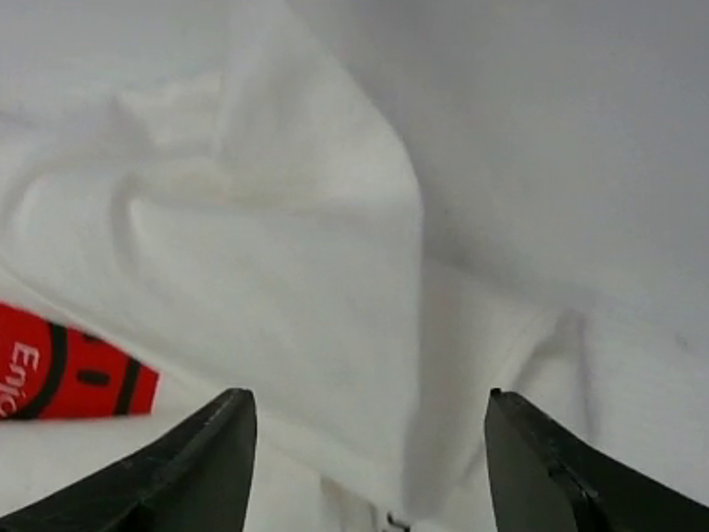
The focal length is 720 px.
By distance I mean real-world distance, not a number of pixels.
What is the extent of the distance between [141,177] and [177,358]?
0.074 meters

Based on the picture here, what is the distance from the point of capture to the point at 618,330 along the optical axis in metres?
0.268

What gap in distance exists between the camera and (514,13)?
29.2cm

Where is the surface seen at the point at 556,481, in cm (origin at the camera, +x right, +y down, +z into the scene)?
(2.6, 2.8, 9.0)

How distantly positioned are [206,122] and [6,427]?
15.5 cm

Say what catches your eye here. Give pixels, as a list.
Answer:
- loose sleeve (283,217)

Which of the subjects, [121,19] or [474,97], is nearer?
[474,97]

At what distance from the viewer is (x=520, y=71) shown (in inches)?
11.35

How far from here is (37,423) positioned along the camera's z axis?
0.993 ft

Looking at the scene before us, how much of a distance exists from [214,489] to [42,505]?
1.20 inches

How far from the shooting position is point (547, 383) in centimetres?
26.7

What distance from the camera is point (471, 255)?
28.4 centimetres

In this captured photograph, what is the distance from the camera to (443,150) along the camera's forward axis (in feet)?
0.954

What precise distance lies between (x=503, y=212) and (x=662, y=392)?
9.0 cm

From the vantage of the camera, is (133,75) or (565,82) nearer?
(565,82)

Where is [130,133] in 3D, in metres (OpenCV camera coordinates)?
(-0.099, -0.058, 0.321)

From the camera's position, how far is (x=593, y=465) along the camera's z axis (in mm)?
96

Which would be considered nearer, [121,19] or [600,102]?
[600,102]
